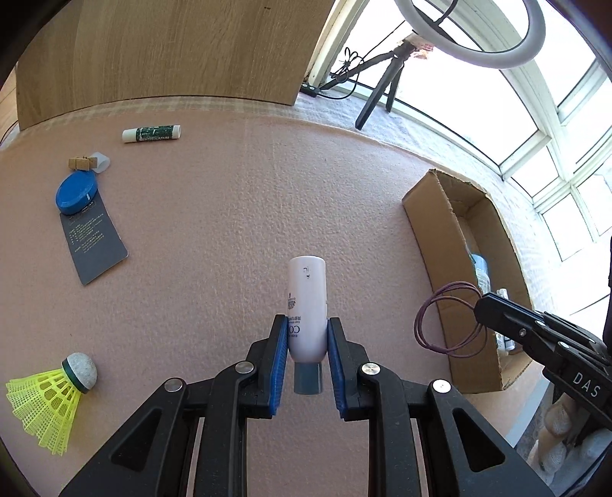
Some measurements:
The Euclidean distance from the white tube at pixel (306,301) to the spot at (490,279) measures 34.1cm.
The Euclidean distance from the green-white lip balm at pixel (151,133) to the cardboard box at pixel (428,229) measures 32.7cm.
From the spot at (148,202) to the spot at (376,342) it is 23.4cm.
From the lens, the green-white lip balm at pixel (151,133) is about 18.5cm away.
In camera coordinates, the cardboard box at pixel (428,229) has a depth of 24.3cm.
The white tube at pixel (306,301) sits 11.5cm from the camera.
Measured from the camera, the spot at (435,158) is 42.2cm away.
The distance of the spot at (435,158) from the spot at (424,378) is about 44.1cm.
